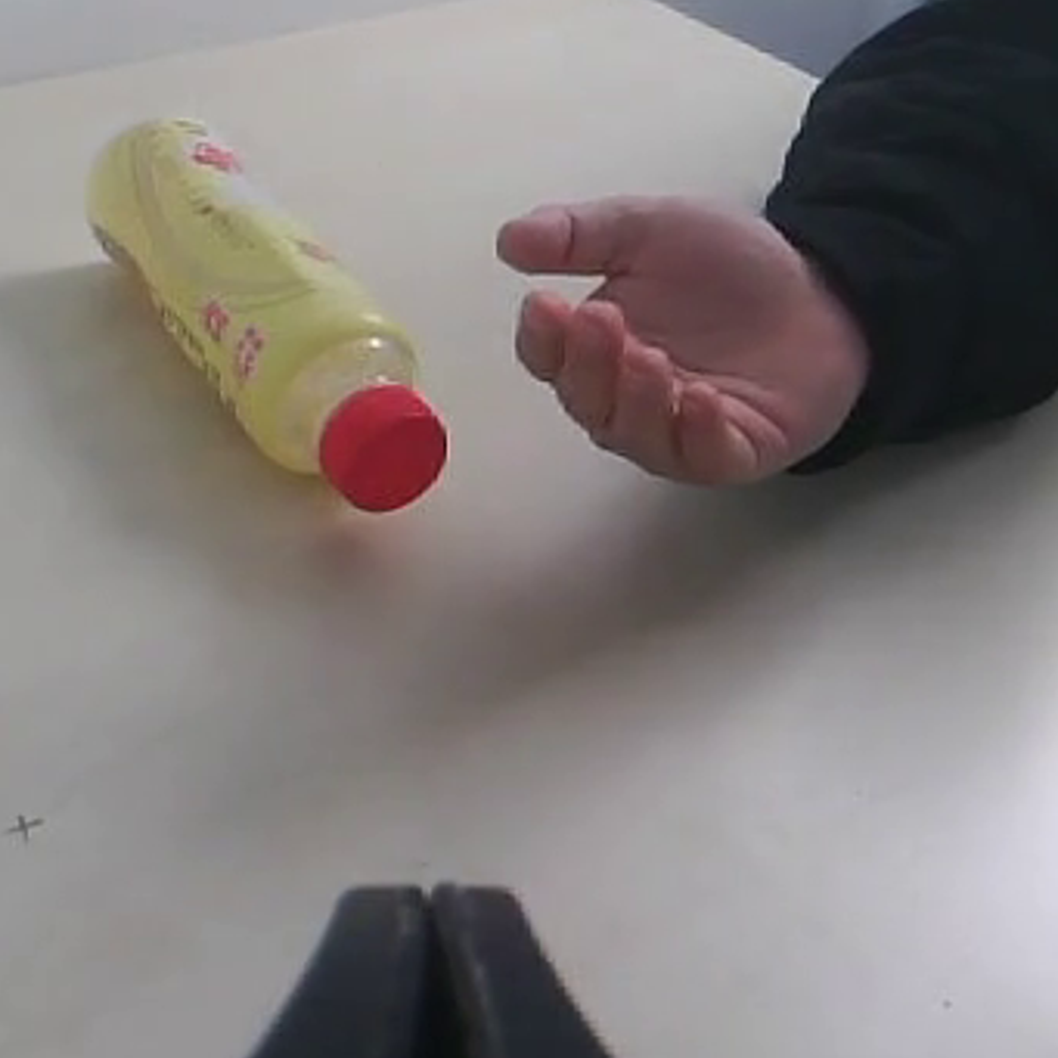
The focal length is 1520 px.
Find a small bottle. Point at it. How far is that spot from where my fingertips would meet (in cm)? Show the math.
Where the fingertips would meet: at (447, 1002), depth ≈ 12.0 cm
Small bottle: at (277, 324), depth ≈ 50.4 cm
Ahead = object depth − fingertip depth = 50.4 − 12.0 = 38.4 cm
Right of the fingertips ≈ -5.1 cm
Down from the fingertips ≈ -12.1 cm
Straight-line distance = √(ahead² + right² + down²) = √(38.4² + (-5.1)² + (-12.1)²) = 40.6 cm
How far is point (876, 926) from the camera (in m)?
0.422
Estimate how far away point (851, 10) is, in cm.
125.5
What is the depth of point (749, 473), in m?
0.452
